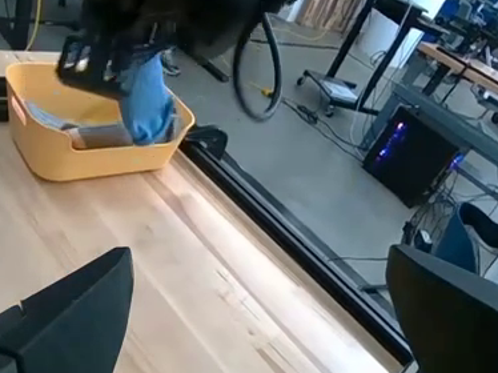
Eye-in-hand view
[request] Please say if the orange tray at 92,148 is on the left or right of the tool.
[reply] Left
[request] Along the approach vector, what's the offset from the TCP to the orange tray at 92,148?
[reply] Approximately 393 mm
